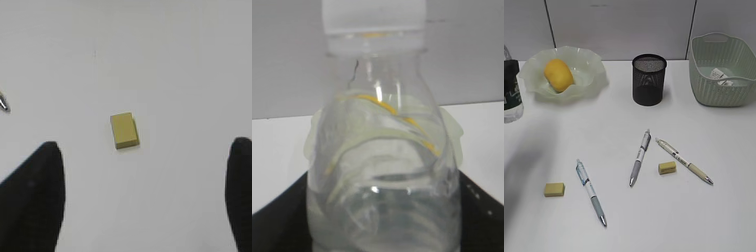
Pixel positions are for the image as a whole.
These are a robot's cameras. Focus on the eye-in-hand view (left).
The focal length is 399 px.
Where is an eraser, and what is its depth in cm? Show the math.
Location: (124, 130)
Endpoints: (121, 113), (128, 147)
Apparent size = sqrt((128 - 121)**2 + (147 - 113)**2) = 35 px
True size ~ 3.4 cm
Depth = focal length * true size / apparent size = 399 * 3.4 / 35 = 38.8 cm
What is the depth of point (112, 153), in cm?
37.2
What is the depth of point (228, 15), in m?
0.488
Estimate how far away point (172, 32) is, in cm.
47.0
